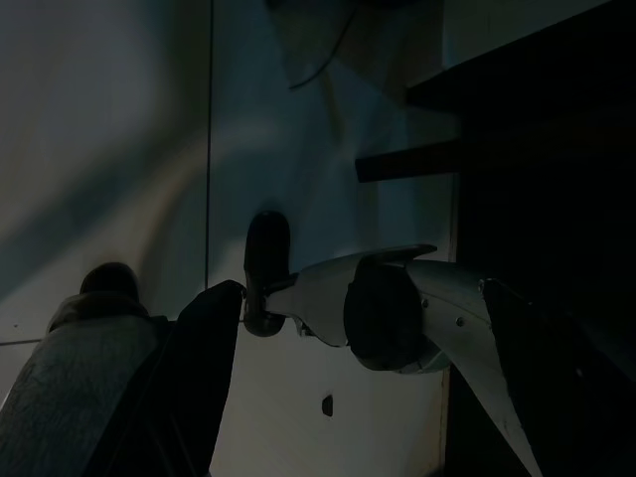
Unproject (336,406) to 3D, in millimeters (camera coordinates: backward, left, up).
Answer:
(-734, -25, -306)

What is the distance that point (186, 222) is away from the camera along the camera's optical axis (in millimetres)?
565

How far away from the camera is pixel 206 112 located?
558mm

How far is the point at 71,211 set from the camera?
0.501 m

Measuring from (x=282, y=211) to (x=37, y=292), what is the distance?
0.338 meters

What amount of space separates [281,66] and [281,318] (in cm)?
37.7

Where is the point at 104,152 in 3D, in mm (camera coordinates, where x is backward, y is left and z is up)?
(-503, 271, 106)

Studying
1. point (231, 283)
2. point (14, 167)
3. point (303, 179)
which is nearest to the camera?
point (231, 283)

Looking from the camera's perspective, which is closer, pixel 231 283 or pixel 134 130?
pixel 231 283

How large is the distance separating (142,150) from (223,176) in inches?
4.37

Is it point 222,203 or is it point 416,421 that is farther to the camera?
point 416,421

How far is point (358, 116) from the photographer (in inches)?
26.88

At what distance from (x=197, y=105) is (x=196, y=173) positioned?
0.299 feet

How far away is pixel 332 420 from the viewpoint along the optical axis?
2.398ft

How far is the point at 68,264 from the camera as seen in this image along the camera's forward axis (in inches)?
19.93

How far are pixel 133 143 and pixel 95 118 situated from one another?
0.163ft

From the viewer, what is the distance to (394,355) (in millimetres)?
289

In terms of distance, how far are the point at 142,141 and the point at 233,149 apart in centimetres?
12.1

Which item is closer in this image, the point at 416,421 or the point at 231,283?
the point at 231,283

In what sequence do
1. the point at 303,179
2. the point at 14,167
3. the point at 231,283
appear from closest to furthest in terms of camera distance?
1. the point at 231,283
2. the point at 14,167
3. the point at 303,179

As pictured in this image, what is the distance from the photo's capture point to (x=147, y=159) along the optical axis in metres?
0.528

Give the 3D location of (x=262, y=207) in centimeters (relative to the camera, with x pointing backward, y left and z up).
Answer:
(-61.9, 9.0, 4.7)

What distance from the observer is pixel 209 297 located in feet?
0.323
